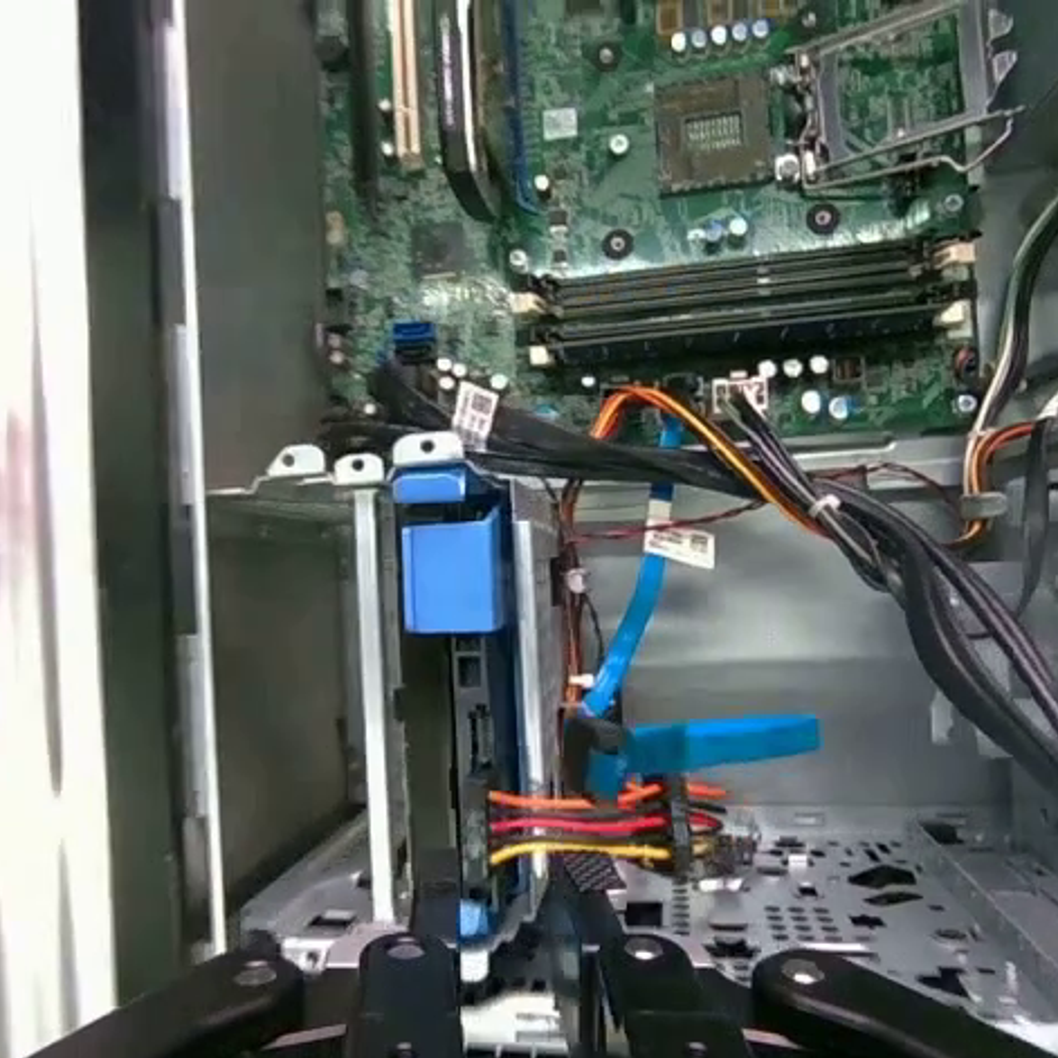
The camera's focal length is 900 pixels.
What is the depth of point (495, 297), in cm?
35.6
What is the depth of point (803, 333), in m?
0.311
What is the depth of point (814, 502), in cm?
27.3
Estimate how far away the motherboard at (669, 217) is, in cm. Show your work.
Physical size ≈ 24.7 cm
Opposite edges: (326, 217), (978, 217)
Size in pixels = 978 − 326 = 652 px
Distance from the camera = focal length × physical size / size in pixels = 900 × 24.7 / 652 = 34.1 cm
